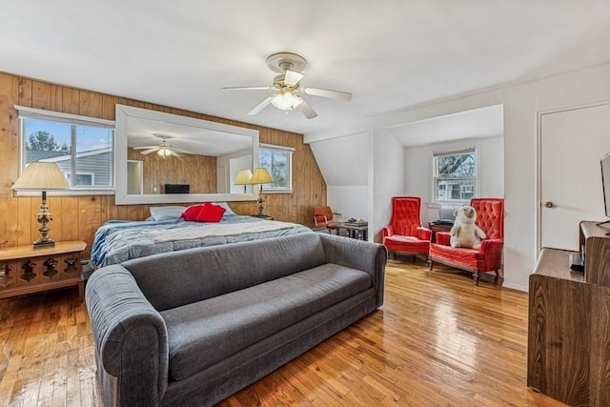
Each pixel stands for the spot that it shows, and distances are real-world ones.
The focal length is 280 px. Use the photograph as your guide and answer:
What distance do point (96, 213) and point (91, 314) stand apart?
2.66m

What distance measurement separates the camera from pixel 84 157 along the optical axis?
3400 millimetres

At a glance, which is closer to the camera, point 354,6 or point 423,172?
point 354,6

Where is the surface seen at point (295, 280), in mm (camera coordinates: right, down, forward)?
(-78, 662, 2369)

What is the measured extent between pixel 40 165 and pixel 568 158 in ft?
18.0

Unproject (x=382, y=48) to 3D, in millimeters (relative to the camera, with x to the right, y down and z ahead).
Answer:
(672, -1344, 2389)

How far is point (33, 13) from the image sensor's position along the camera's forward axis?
1.95 metres

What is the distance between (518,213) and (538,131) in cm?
95

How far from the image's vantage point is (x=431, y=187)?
511cm

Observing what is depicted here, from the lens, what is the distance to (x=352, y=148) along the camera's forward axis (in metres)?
5.29

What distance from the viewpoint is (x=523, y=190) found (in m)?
3.20

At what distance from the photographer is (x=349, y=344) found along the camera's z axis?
2107 mm

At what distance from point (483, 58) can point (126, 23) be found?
3.05m

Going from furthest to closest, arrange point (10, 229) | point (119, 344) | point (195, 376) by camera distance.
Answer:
point (10, 229) → point (195, 376) → point (119, 344)

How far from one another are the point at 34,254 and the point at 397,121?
15.5 feet

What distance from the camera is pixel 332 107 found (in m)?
4.07

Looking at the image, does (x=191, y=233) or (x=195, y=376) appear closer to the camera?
(x=195, y=376)

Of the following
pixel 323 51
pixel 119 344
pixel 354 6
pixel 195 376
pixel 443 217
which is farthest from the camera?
pixel 443 217

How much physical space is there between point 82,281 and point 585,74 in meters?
5.63

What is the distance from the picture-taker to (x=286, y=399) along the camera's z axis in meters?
1.56

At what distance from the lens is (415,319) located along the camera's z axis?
2.50 metres

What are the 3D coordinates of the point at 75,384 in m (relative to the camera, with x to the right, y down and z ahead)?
(-1.39, 1.10, 1.68)

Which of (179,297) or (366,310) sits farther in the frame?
(366,310)
